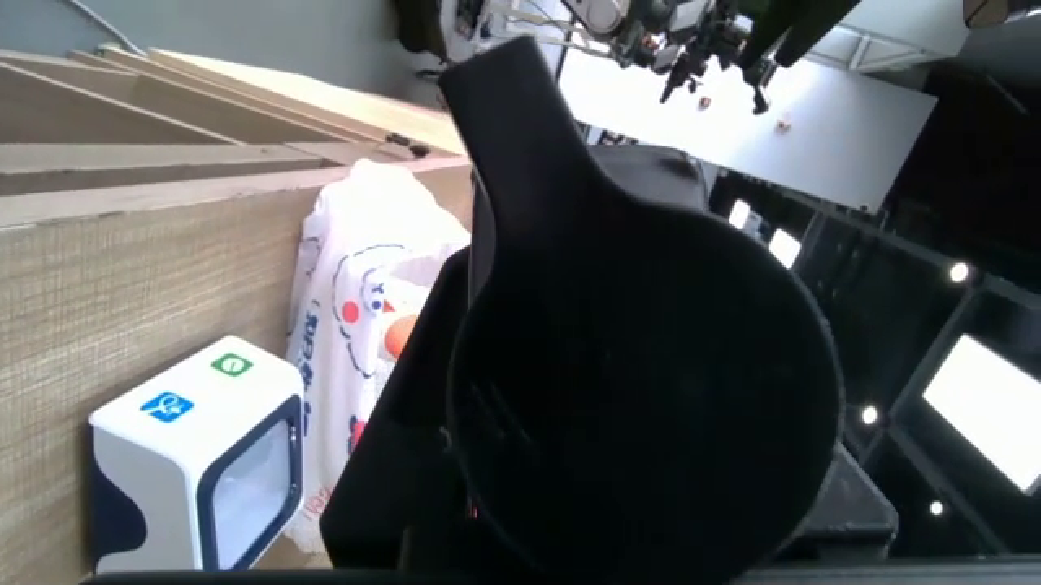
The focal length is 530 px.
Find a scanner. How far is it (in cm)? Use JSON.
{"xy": [194, 463], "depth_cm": 24.0}
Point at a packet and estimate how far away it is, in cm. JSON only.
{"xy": [345, 306], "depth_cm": 34.9}
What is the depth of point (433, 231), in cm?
42.0
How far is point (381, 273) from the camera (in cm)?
34.8
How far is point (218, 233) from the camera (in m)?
0.285
